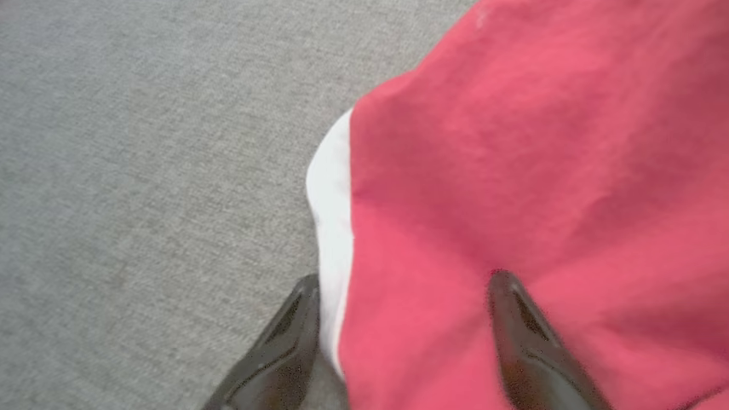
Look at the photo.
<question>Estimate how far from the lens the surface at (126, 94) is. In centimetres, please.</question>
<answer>14.5 centimetres.</answer>
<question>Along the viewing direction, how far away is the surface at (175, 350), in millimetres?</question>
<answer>94 millimetres.</answer>
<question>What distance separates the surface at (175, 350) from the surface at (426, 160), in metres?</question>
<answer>0.071 metres.</answer>
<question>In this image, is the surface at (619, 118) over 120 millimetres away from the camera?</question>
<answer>No.</answer>
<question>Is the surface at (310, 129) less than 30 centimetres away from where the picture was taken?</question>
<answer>Yes.</answer>
